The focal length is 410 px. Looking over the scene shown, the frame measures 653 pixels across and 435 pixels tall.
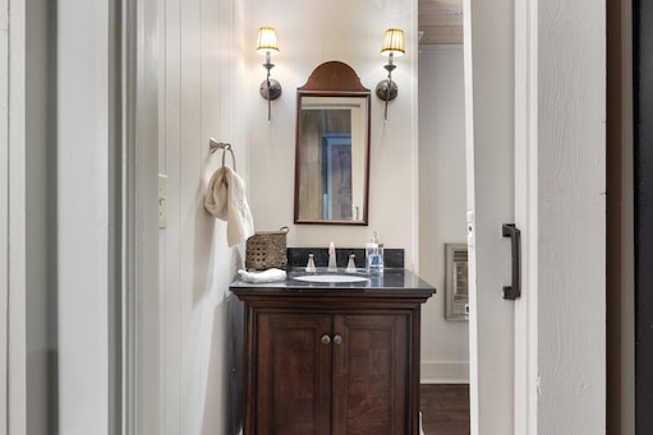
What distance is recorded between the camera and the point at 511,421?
658 mm

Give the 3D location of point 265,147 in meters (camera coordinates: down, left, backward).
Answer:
(-0.42, 0.37, -2.47)

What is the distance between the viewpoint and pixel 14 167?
0.59 meters

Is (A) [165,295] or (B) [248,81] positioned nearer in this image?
(A) [165,295]

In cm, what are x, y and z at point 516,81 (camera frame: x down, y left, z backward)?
(-22, -31, -66)

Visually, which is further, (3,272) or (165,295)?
(165,295)

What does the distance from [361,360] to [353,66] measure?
1.71 m

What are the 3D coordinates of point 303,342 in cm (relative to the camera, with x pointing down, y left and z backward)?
(53, 10, -169)

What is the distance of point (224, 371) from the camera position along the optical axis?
1731 millimetres

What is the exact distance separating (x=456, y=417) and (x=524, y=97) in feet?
7.65

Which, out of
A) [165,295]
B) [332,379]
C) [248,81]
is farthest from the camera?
[248,81]

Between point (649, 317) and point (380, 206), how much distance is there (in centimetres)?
190

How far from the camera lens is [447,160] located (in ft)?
9.73

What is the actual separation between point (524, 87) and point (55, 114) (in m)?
0.73

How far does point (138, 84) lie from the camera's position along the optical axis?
26.9 inches

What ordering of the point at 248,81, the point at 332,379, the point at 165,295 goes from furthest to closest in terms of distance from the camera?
1. the point at 248,81
2. the point at 332,379
3. the point at 165,295

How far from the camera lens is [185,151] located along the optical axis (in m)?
1.25

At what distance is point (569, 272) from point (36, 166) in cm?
82

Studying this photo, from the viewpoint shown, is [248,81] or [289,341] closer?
[289,341]

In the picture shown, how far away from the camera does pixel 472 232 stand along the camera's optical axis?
2.29 ft

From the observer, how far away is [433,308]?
2934 millimetres

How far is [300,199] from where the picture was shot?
245cm

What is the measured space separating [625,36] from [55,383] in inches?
39.8
